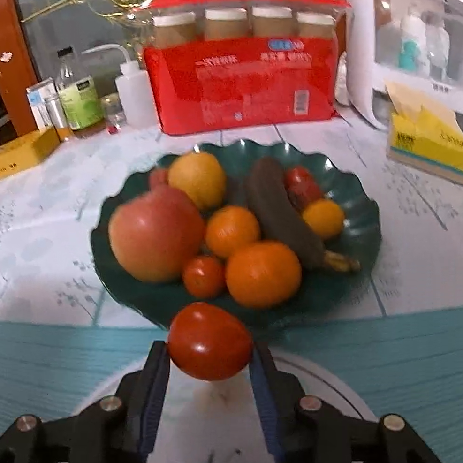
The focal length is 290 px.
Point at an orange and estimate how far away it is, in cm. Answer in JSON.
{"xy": [232, 227], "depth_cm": 18.9}
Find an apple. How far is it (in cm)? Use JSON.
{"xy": [156, 231], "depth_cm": 17.5}
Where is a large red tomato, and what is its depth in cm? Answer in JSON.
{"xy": [208, 344], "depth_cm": 10.8}
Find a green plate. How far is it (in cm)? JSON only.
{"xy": [323, 288], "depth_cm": 17.2}
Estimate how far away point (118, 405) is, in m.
0.076
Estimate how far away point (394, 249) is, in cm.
20.6
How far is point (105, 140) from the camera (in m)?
0.457
